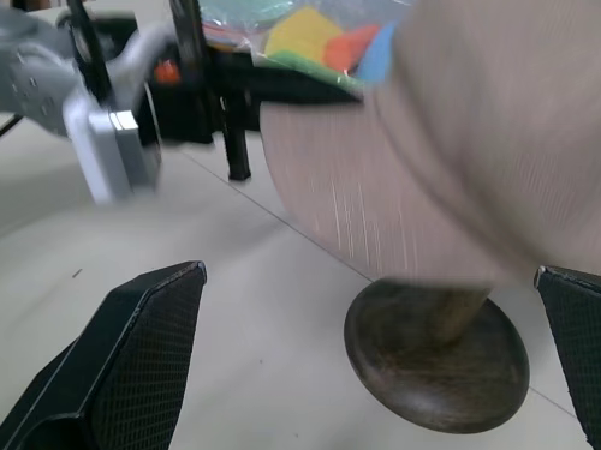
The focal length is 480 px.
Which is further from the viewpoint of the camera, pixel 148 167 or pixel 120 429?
pixel 148 167

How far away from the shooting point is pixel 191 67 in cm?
23.7

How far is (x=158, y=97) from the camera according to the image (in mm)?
244

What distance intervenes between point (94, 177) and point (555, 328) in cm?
20.1

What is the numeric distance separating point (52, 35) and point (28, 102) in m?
0.04

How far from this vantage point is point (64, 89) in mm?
254

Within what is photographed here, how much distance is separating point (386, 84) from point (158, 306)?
0.17 m

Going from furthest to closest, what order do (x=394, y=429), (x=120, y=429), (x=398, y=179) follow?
1. (x=394, y=429)
2. (x=398, y=179)
3. (x=120, y=429)

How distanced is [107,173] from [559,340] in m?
0.20

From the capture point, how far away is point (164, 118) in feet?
0.83

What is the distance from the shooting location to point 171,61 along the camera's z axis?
0.24 m

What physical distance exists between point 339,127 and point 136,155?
0.10 metres

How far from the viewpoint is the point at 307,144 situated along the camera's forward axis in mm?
233

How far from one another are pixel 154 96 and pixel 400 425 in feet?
0.81

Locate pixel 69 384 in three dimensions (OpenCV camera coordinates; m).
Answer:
(-0.029, 0.020, 0.059)

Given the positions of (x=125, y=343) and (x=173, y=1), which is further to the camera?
(x=173, y=1)

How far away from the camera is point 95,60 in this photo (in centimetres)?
21.9

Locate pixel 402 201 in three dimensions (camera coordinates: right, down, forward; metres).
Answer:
(0.043, -0.010, 0.204)

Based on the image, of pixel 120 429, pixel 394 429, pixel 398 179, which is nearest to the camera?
pixel 120 429

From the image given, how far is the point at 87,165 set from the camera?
0.22m

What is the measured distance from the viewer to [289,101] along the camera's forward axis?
0.24 metres

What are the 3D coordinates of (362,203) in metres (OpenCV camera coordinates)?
(0.027, -0.009, 0.212)

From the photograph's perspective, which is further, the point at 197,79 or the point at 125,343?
the point at 197,79
